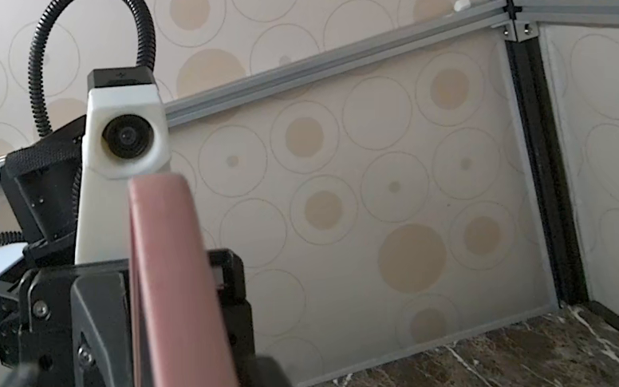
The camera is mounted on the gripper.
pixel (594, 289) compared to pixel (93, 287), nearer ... pixel (93, 287)
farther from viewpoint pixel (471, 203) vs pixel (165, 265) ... pixel (471, 203)
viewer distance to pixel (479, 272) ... 0.99 m
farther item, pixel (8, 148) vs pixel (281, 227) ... pixel (281, 227)
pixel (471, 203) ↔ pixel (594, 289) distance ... 0.20 m
